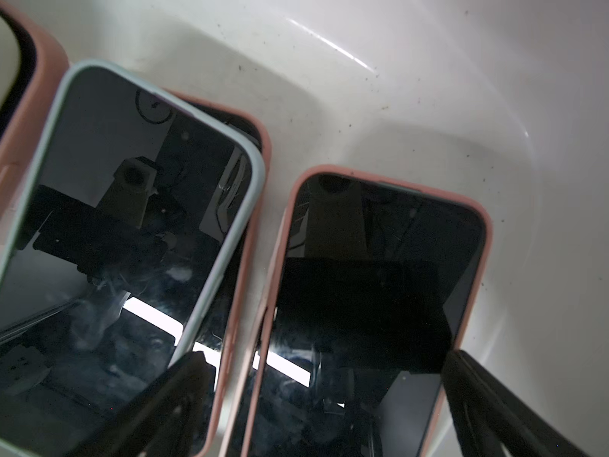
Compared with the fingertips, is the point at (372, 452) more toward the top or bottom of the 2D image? bottom
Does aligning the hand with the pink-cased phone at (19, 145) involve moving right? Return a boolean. false
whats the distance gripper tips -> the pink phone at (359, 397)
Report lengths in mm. 22 mm
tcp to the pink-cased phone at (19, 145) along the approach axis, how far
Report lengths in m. 0.034 m
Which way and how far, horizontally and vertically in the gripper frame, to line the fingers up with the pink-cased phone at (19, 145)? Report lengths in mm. left by 113 mm and up by 69 mm
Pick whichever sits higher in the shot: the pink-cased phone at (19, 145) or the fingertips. the pink-cased phone at (19, 145)
